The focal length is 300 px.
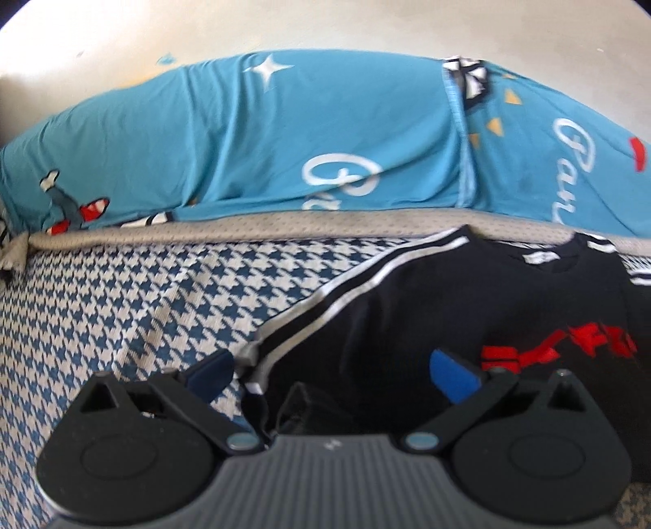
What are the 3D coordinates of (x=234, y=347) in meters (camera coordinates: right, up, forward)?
(-0.072, -0.050, 0.211)

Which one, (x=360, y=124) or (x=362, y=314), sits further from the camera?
(x=360, y=124)

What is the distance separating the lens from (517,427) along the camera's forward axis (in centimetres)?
5.6

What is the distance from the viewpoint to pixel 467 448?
0.053 m

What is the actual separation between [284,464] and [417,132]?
29.8 centimetres

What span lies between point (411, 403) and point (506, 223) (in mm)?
230

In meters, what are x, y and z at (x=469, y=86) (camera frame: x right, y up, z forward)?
(0.140, 0.196, 0.238)

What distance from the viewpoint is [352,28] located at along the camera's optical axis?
0.269 metres

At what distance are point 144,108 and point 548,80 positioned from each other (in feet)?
1.755

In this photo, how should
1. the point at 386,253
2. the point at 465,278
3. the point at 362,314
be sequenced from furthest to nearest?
the point at 386,253
the point at 465,278
the point at 362,314

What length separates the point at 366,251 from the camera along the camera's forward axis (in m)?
0.279

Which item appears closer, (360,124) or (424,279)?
(424,279)

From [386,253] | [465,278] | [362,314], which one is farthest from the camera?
[386,253]

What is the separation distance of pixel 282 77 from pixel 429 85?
0.144 meters

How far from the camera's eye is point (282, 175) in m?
0.295

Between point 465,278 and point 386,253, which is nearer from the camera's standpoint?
point 465,278

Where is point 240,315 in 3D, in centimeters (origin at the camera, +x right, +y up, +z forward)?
(-7.2, -2.8, 23.0)

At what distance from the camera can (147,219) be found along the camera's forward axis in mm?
290

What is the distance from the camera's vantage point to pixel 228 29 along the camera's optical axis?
26.0cm

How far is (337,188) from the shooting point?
29.9cm

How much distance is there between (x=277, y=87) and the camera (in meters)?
0.247

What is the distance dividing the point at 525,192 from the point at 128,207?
47.1 centimetres

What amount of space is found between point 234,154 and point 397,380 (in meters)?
0.256
